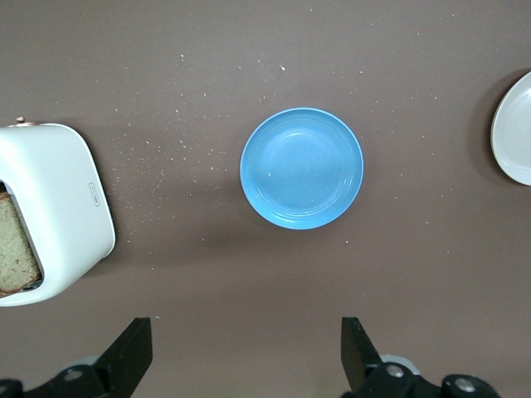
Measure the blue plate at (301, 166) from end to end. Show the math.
Physical span: about 19.7 cm
Edges: (240, 168), (362, 168)
Span in pixels = 362 - 240 = 122 px
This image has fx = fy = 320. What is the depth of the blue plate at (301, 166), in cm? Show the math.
Depth = focal length * physical span / span in pixels = 320 * 19.7 / 122 = 51.7 cm
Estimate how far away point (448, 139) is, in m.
0.533
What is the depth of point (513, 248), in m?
0.590
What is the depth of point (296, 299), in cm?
60.4
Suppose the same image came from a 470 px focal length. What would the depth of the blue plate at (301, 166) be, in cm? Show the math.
Depth = focal length * physical span / span in pixels = 470 * 19.7 / 122 = 75.9 cm
